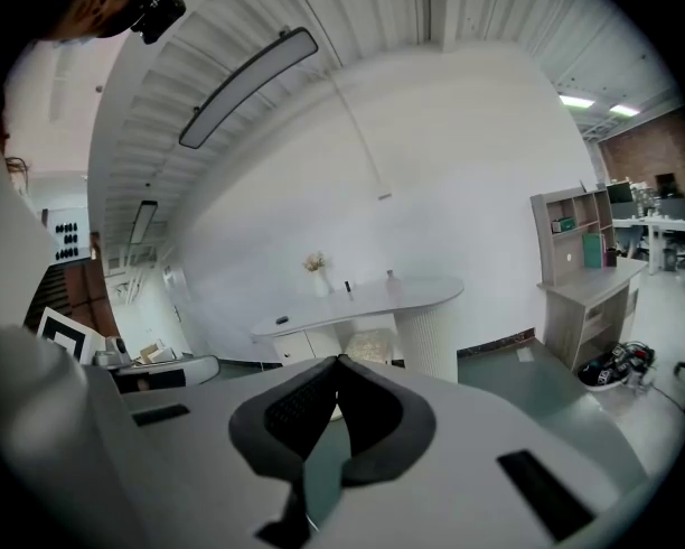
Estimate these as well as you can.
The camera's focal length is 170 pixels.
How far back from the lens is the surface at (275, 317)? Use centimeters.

I'd say 98.5 centimeters.

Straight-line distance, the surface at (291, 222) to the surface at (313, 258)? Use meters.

Estimated: 0.410 meters.

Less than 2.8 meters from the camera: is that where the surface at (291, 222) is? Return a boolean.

true

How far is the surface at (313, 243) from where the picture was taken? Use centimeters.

About 123.9 centimeters from the camera.

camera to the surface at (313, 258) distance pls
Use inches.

I'd estimate 42.9 inches.

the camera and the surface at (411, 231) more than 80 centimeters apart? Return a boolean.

true

